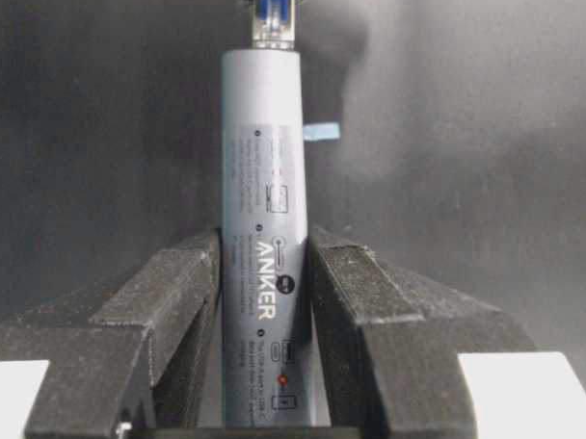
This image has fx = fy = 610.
**Question:** what is distance of the hub at (265, 231) to the camera
**Answer:** 0.140 m.

**Question:** I'd like the distance from the camera to the surface at (322, 193).
**Answer:** 0.194 m.

**Question:** How far is the surface at (493, 98) from where the picture was taken?
**Answer:** 0.198 m.

**Question:** Depth of the surface at (495, 135) from the viewer?
**Answer:** 0.198 m.

